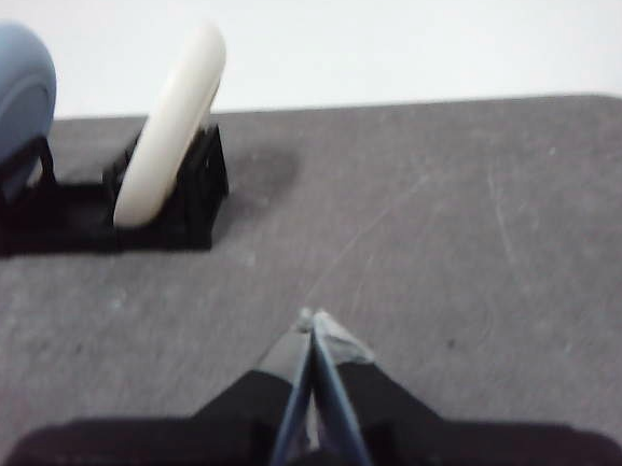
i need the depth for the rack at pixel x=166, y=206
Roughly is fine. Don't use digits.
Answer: Forty-two centimetres
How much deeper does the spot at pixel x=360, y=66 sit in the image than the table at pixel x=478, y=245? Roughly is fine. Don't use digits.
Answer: Thirty-three centimetres
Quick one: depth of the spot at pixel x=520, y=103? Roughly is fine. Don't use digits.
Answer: Seventy-two centimetres
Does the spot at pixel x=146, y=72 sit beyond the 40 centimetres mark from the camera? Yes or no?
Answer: Yes
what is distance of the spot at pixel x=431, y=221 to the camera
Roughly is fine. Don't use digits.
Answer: Forty-five centimetres
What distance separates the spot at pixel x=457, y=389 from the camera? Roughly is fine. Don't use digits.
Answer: Twenty-nine centimetres
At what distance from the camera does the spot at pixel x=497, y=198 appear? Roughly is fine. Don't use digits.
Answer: Forty-eight centimetres
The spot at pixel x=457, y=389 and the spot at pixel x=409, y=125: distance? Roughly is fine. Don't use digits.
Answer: Forty-six centimetres
